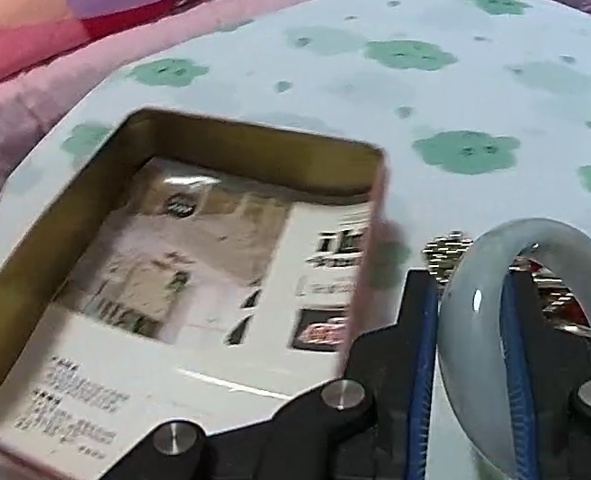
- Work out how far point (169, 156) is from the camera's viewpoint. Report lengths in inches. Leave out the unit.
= 12.8
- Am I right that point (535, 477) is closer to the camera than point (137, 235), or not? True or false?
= true
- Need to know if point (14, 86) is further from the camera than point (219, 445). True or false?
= true
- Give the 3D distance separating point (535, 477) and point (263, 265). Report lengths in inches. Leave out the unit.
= 8.6
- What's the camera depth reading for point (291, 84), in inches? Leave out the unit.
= 15.5
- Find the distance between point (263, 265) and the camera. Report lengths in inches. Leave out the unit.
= 11.0
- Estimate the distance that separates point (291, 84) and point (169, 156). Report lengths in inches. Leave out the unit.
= 4.7
